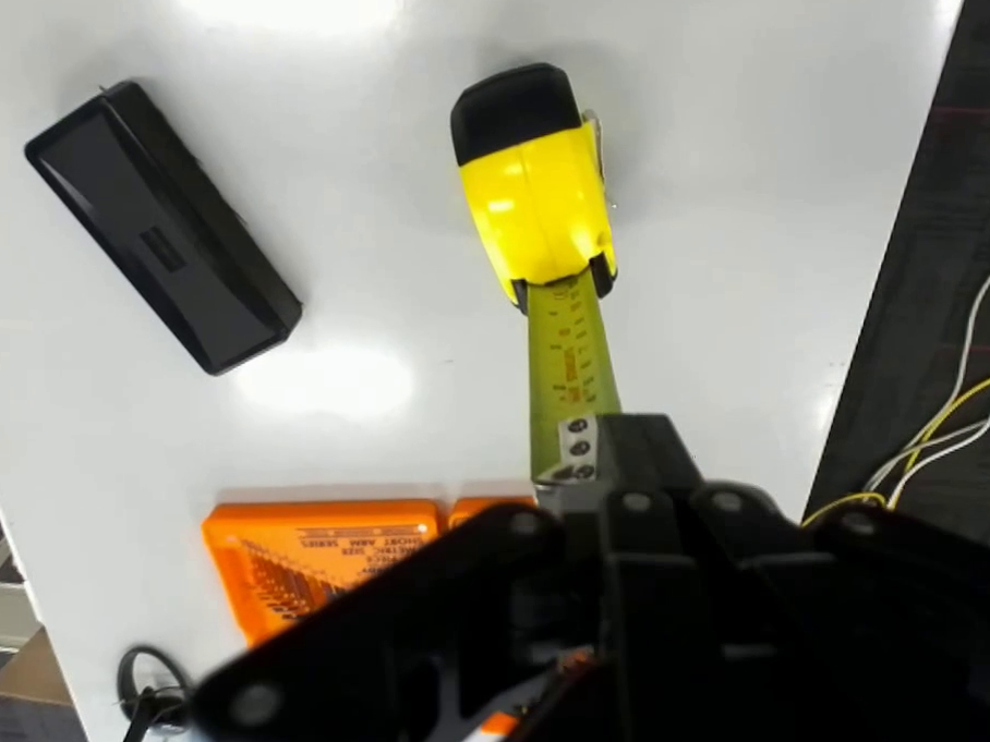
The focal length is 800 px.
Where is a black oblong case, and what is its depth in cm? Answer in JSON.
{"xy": [166, 230], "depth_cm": 33.0}
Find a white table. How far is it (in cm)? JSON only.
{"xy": [722, 257], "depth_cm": 35.3}
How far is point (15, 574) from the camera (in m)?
1.409
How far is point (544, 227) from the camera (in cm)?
27.0
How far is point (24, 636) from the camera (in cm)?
127.8
